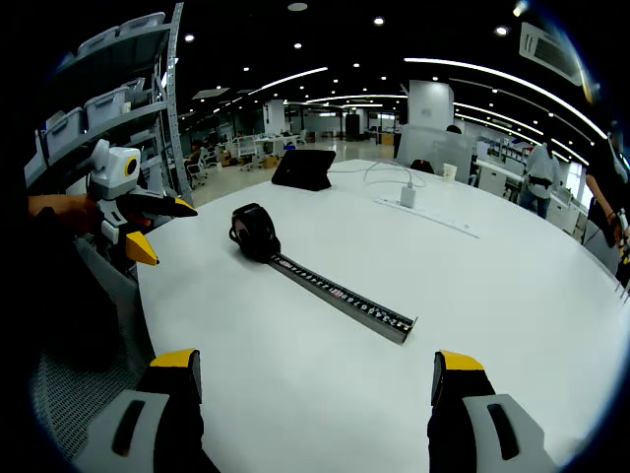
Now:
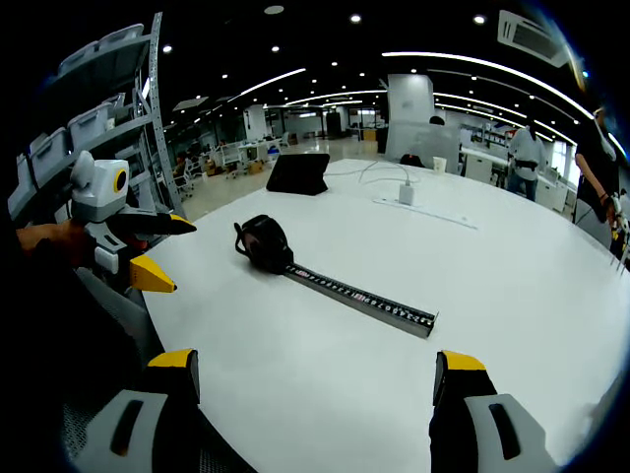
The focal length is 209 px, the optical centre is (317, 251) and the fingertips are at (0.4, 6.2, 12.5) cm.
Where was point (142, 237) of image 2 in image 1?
[148, 216]
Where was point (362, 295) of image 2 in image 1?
[340, 291]
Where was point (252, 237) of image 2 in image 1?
[241, 224]
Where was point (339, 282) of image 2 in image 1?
[319, 275]
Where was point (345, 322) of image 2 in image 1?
[321, 318]
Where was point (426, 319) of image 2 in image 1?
[404, 324]
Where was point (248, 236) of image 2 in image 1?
[238, 222]
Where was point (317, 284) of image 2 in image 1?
[298, 276]
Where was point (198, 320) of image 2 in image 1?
[182, 299]
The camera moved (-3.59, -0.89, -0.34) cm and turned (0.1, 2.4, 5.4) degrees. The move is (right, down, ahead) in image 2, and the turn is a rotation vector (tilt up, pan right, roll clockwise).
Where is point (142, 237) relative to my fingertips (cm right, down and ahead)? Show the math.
In image 1: (148, 216)
Lens distortion: too large to triangulate
Depth by eye ≈ 20.7 cm
Right of the camera ≈ -23.7 cm
Down from the camera ≈ -1.8 cm
From the fingertips = (right, down, depth) − fingertips = (-23.7, -1.8, 20.7) − (0.4, 6.2, 12.5) = (-24.1, -8.0, 8.2) cm
Would closing now pinch that exact spot? no
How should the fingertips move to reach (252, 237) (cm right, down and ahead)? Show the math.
In image 1: (241, 224)
Lens distortion: too large to triangulate
Depth by eye ≈ 31.8 cm
Right of the camera ≈ -10.3 cm
Down from the camera ≈ -2.1 cm
From the fingertips = (right, down, depth) − fingertips = (-10.3, -2.1, 31.8) − (0.4, 6.2, 12.5) = (-10.7, -8.3, 19.3) cm
Would closing now pinch that exact spot? no
